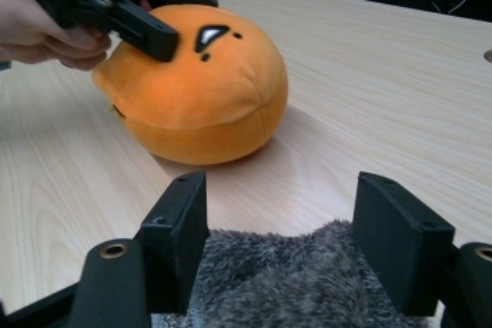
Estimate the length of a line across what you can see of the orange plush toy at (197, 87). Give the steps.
Physical size ≈ 11.4 cm
Edge pixels: (142, 145), (256, 27)
Size in pixels = sqrt((256 - 142)^2 + (145 - 27)^2) = 164 px
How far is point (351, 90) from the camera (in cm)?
31.5
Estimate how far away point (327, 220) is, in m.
0.203
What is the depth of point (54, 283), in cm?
19.3
